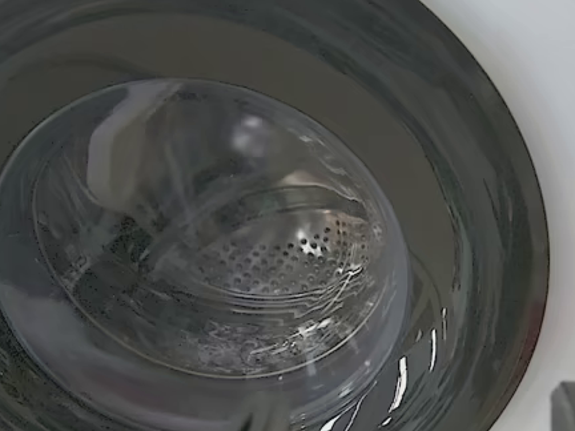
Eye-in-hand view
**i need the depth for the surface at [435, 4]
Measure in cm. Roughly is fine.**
About 45 centimetres

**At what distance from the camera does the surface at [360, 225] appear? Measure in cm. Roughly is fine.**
About 55 centimetres

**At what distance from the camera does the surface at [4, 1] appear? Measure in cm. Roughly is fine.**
About 45 centimetres

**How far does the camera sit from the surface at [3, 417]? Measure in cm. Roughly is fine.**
About 57 centimetres

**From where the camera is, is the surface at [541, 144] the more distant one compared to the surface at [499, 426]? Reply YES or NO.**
NO

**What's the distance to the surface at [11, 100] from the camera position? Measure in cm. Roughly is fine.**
About 48 centimetres

